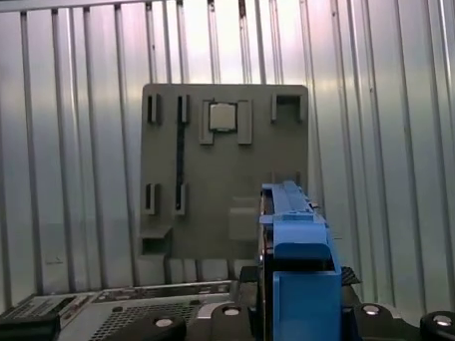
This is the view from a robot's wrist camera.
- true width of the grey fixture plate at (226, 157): 8.1 inches
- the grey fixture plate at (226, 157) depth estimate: 19.4 inches
